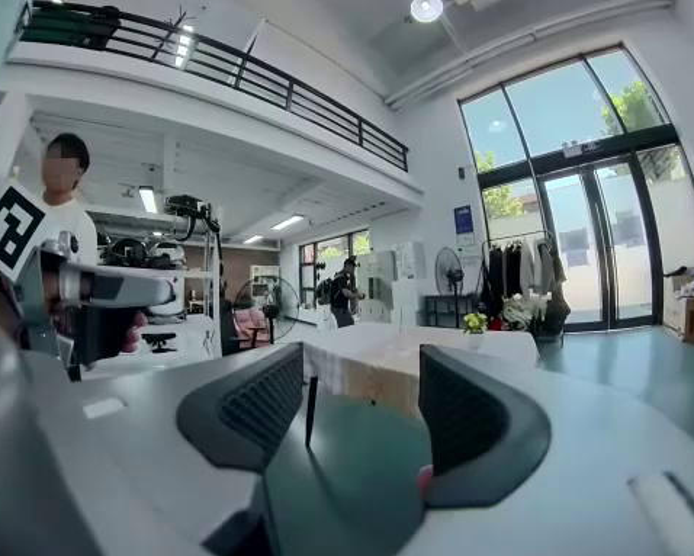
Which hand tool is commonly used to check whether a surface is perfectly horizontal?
A spirit level
how far is point (376, 95) from the table at (384, 347) in real life
(Unit: cm) Number only.
473
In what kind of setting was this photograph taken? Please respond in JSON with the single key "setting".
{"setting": "a bright indoor space with a high ceiling and an upper level"}
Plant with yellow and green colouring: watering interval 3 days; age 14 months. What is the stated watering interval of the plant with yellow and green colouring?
The stated watering interval is 3 days.
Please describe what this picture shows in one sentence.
A wide-angle view past two dark, textured gripper jaws shows a thin dark stick between them, with a white table, two people and tall glass doors in the room beyond.
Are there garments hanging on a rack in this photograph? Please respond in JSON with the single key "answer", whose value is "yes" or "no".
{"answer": "yes"}
